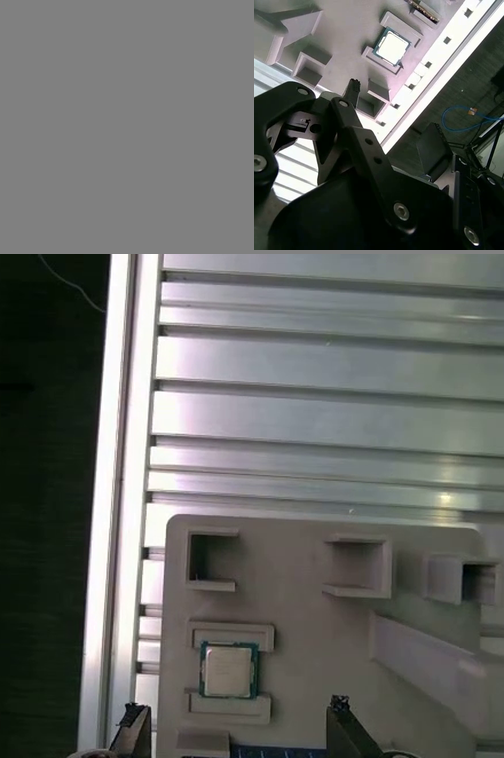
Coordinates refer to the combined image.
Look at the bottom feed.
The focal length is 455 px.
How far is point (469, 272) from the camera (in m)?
0.322
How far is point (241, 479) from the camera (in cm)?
32.2
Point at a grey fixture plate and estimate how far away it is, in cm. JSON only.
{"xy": [303, 631], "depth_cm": 31.1}
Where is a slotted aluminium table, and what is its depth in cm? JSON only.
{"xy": [339, 403], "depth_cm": 32.2}
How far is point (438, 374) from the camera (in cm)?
32.1
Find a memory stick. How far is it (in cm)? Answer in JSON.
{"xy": [274, 756], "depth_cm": 29.7}
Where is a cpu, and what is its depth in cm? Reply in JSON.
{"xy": [228, 669], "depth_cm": 29.7}
